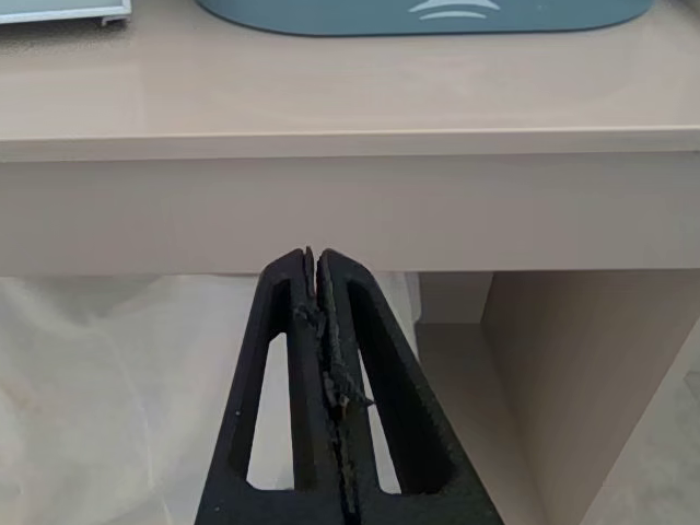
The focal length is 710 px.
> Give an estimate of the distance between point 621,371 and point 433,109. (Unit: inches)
About 12.9in apart.
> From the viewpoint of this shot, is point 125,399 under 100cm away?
yes
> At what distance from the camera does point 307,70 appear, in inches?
About 17.0in from the camera.
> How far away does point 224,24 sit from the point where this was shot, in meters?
I'd say 0.478m.
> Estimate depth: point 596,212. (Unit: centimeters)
I'd say 43.8cm.
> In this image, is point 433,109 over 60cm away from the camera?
no
